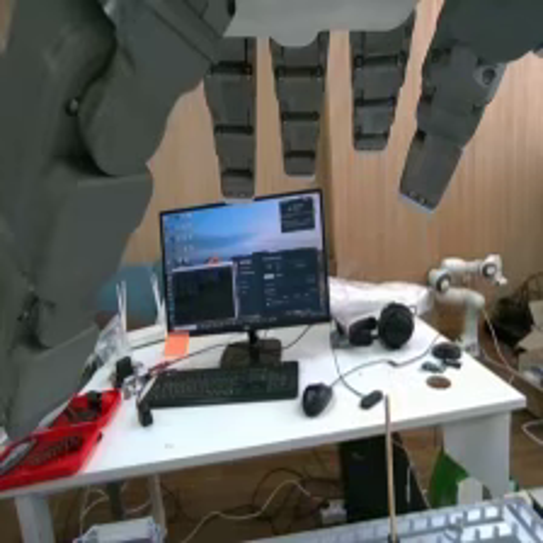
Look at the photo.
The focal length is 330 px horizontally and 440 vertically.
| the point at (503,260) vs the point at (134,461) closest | the point at (134,461) |
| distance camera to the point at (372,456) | 1.09 m |
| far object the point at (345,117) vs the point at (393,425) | the point at (345,117) |
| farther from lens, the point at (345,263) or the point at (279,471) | the point at (345,263) |
